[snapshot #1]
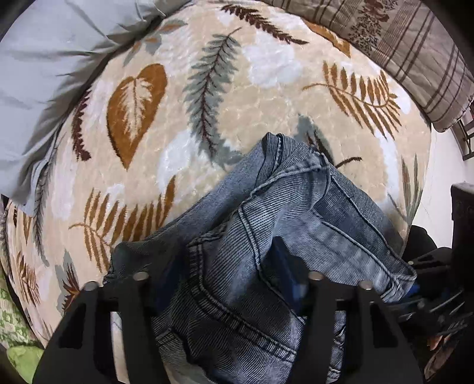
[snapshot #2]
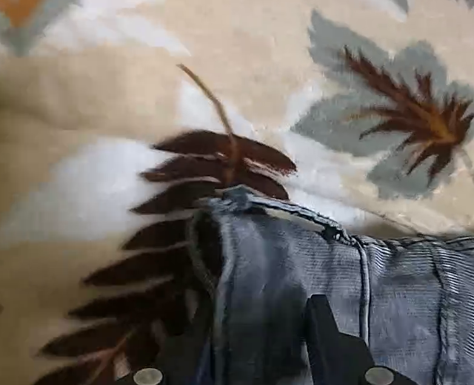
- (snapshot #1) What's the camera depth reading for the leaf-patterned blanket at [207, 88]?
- 203 mm
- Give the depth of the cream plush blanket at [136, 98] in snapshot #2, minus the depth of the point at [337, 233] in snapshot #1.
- 22 mm
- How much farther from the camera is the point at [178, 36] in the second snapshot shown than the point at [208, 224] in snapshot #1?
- 25 mm
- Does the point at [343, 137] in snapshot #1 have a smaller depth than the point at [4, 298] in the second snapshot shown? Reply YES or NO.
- NO
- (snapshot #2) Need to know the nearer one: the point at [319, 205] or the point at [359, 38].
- the point at [319, 205]
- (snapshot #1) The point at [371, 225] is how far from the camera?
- 124 mm
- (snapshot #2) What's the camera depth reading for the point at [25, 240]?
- 125 mm
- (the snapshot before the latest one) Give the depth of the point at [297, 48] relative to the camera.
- 197 mm
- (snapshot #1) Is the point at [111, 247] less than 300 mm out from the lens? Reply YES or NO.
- YES
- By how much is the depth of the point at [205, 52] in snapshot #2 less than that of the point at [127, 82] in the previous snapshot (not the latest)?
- 53 mm
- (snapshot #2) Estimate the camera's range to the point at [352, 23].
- 207 mm
